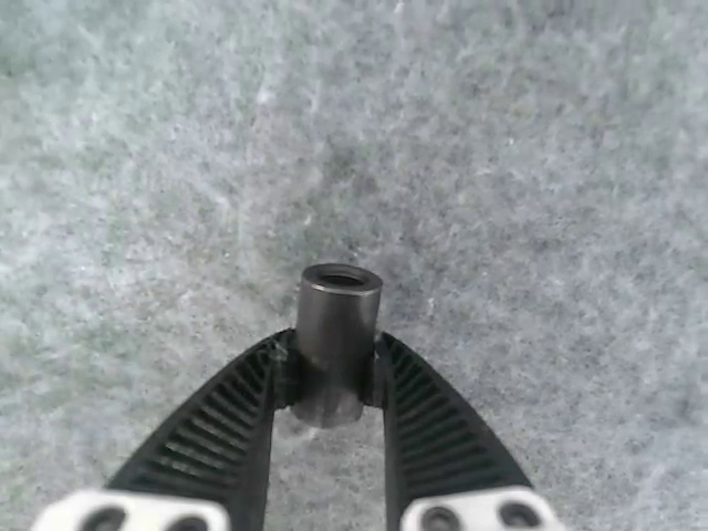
straight-line distance the black sleeve located at [337, 311] to the spot at [152, 154] (centimetres)	6.0
front-most of the spot at [634, 506], the black sleeve located at [337, 311]	black sleeve located at [337, 311]
depth of the spot at [197, 121] (centimetres)	11.9
the spot at [260, 198] camera depth (centimetres)	12.3
